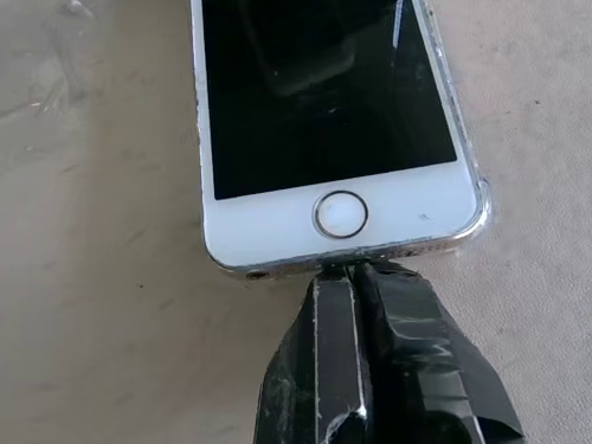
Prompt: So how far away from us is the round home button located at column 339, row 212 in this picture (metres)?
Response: 0.099

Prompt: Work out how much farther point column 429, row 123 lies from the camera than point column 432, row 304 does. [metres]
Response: 0.027

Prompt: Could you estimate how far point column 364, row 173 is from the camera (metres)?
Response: 0.101

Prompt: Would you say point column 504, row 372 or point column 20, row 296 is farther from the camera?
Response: point column 20, row 296

